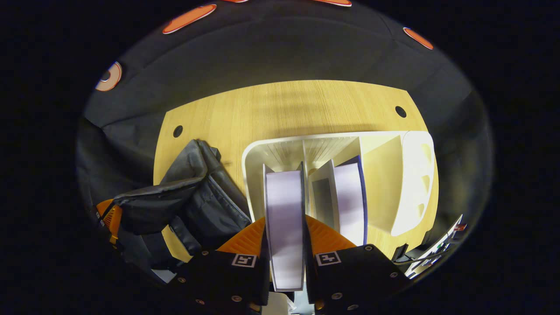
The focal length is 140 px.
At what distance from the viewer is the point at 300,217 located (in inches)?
4.27

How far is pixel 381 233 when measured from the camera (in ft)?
0.911

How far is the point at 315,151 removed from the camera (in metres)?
0.229

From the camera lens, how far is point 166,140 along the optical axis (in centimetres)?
46.2

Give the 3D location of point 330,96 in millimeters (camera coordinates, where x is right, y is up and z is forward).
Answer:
(159, 235, 383)

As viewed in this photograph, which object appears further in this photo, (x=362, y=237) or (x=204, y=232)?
(x=204, y=232)

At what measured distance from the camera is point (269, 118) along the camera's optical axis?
0.399 meters

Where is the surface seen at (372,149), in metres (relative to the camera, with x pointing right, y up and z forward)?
(0.188, 0.027, 0.243)

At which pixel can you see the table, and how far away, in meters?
(271, 109), 0.405 meters

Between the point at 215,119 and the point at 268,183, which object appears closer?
the point at 268,183

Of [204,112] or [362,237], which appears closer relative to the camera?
[362,237]

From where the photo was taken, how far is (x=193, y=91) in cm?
38.7

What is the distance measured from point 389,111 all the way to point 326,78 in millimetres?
253

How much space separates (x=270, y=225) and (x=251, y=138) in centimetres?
32.5

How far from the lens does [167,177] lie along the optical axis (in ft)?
1.191

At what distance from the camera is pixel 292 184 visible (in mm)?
116

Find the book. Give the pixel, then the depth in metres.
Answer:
(283, 218), 0.108 metres

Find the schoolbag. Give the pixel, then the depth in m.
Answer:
(197, 201), 0.332 m

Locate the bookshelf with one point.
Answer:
(411, 183)

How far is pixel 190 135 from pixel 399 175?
1.999ft

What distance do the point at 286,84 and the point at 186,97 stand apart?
1.282 feet
